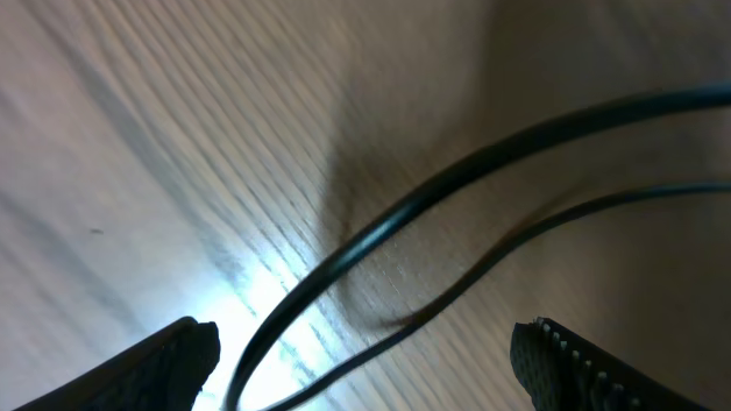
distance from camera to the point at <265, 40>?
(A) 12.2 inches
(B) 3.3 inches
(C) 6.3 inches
C
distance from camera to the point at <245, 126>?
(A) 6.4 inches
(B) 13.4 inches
A
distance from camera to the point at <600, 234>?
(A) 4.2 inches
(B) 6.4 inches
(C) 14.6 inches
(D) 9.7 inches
B
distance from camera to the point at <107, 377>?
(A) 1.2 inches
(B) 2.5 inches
B
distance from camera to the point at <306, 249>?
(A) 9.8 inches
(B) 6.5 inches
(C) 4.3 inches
B
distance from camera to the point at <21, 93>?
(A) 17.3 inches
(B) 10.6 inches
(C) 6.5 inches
C
